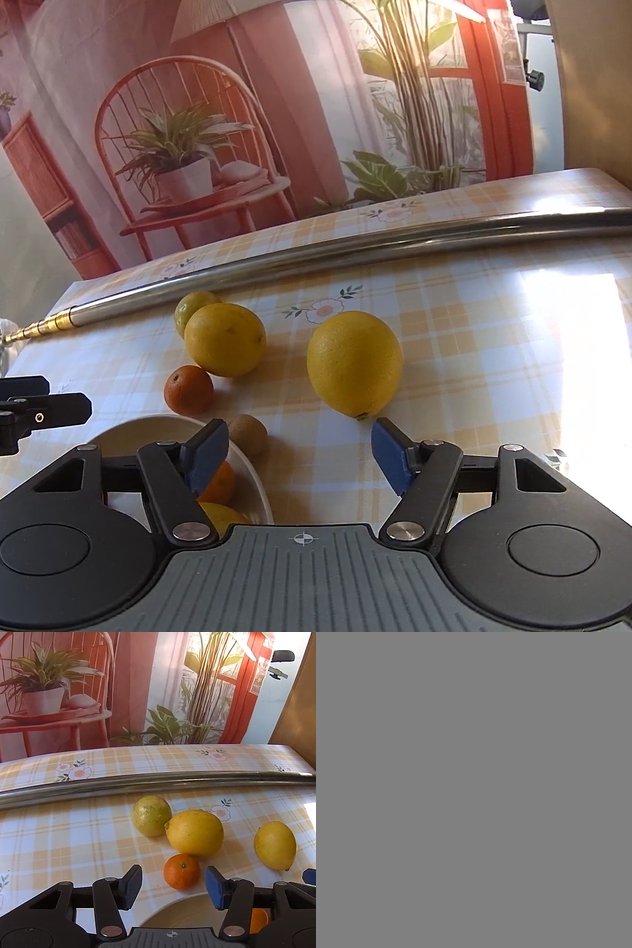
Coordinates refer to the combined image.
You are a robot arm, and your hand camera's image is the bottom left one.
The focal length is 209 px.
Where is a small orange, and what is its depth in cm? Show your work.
Pixel: (182, 870)
Edges: (164, 878), (199, 865)
Size in pixels = sqrt((199 - 164)^2 + (878 - 865)^2) = 37 px
Real size: about 3.8 cm
Depth = focal length * real size / size in pixels = 209 * 3.8 / 37 = 21.5 cm
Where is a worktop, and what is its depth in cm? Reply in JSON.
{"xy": [37, 833], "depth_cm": 22.2}
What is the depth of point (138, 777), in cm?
27.8
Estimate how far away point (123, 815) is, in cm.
26.5
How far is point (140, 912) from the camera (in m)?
0.190
